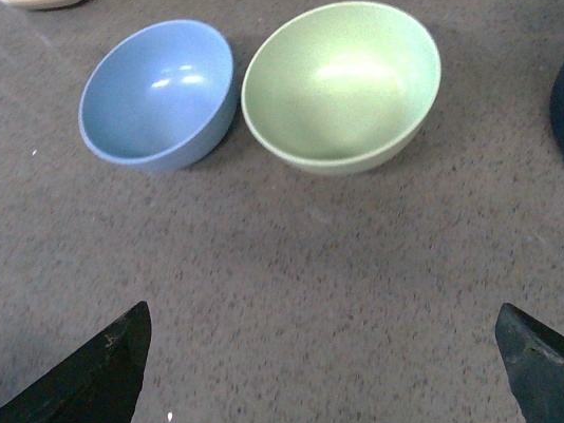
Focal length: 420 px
Question: What is the true 3D distance from the surface at (547, 31) to the surface at (439, 397)?
A: 523 mm
B: 146 mm
C: 276 mm
Answer: C

Question: Which is nearer to us in this shot, the surface at (512, 310) or the surface at (439, 397)?
A: the surface at (439, 397)
B: the surface at (512, 310)
Answer: B

Question: What's the depth of the surface at (430, 74) in this frame?
A: 133 mm
B: 272 mm
Answer: B

Question: what is distance of the surface at (547, 31) to the camera
A: 1545 mm
B: 316 mm
C: 910 mm
D: 536 mm
Answer: B

Question: What's the range from the camera to the surface at (156, 351)?
A: 899 mm
B: 304 mm
C: 1546 mm
D: 523 mm
Answer: B

Question: Is the surface at (393, 89) less than 600 mm away from where the picture was taken?
A: No
B: Yes
Answer: B

